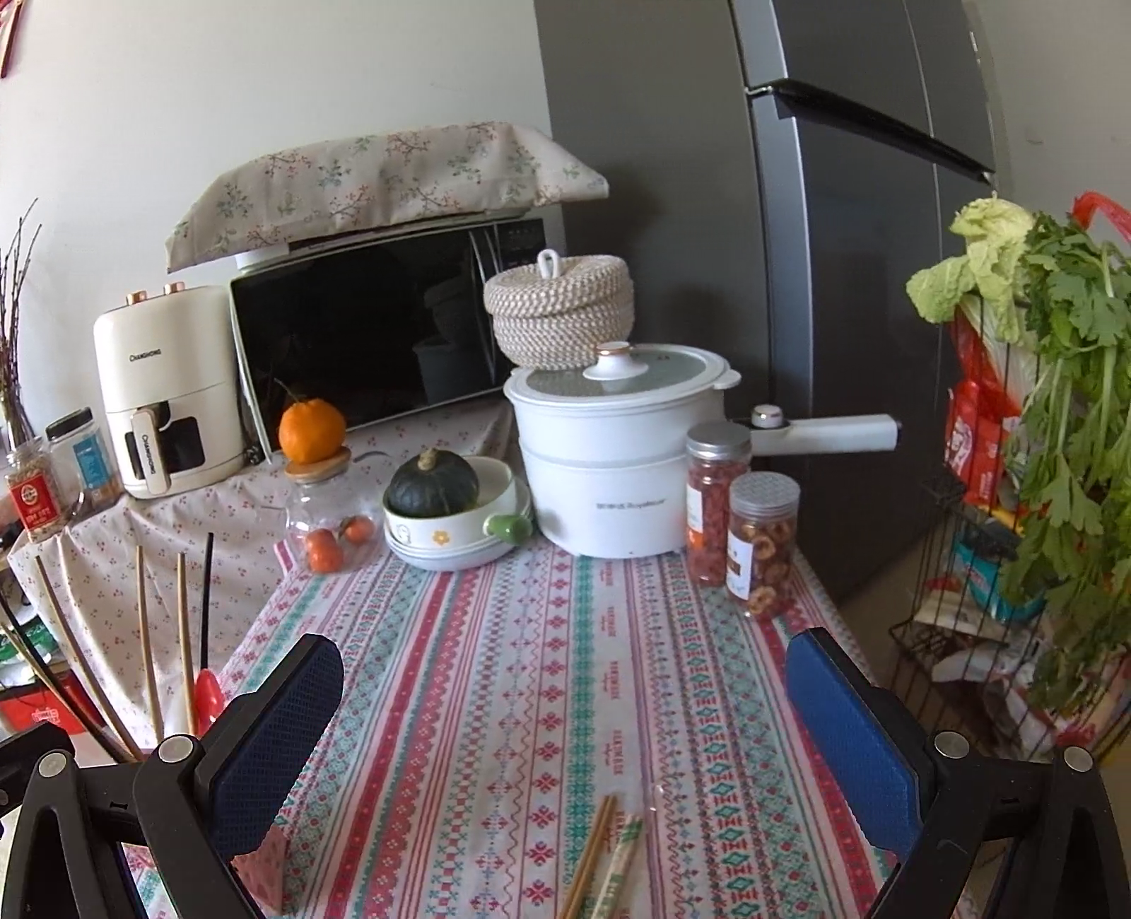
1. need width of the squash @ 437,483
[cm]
10 cm.
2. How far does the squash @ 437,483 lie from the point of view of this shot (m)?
0.55 m.
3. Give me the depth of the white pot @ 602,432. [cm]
47 cm.
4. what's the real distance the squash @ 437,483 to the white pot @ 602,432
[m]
0.19 m.
